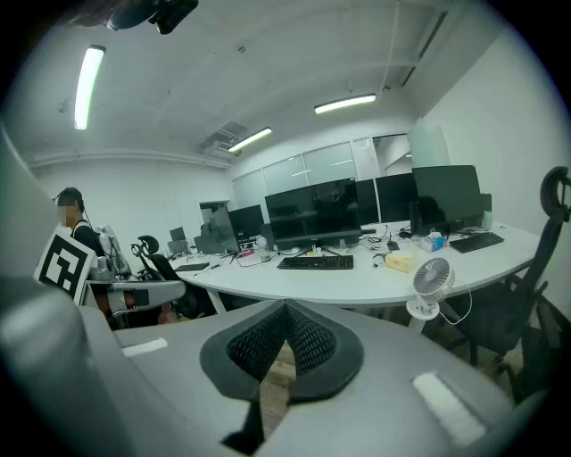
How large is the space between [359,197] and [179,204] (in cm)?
363.3

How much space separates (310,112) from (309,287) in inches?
158.42

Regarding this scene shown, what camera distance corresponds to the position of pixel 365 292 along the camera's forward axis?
1.427ft

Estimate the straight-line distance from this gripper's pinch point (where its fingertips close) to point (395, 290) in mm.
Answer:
516

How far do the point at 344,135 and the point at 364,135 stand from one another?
470 mm

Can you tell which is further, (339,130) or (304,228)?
(339,130)

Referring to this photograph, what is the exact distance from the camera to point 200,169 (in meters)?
3.27

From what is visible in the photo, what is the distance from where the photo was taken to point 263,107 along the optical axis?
99.62 inches

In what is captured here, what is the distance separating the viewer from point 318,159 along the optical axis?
306.1cm

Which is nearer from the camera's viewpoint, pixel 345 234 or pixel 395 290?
pixel 395 290

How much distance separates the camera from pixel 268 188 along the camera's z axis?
370.8 cm

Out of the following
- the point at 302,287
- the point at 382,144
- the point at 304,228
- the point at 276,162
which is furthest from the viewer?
the point at 276,162

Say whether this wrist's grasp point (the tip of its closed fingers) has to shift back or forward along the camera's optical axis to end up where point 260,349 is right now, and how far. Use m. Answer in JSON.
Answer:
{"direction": "back", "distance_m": 0.034}

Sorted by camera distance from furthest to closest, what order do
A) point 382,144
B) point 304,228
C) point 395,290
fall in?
point 382,144
point 304,228
point 395,290

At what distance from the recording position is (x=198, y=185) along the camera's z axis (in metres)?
3.22

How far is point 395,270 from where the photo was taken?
49.5 cm

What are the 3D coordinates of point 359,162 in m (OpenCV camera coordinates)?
(1.740, -1.613, 2.730)

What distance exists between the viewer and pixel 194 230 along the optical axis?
3038 mm

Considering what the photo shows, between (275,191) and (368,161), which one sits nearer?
(368,161)

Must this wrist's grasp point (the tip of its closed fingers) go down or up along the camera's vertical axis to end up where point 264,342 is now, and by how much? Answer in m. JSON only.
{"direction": "down", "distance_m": 0.023}

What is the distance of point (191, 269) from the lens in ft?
3.60

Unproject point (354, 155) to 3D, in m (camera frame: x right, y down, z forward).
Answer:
(1.623, -1.768, 2.738)

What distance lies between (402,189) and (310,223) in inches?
32.02

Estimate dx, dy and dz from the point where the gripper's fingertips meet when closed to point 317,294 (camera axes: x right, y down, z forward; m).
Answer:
(0.132, 0.203, 0.394)

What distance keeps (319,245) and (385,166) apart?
9.965 ft

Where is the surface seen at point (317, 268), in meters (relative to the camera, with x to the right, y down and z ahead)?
(0.168, 0.200, 0.697)

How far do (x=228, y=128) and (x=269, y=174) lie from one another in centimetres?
169.5
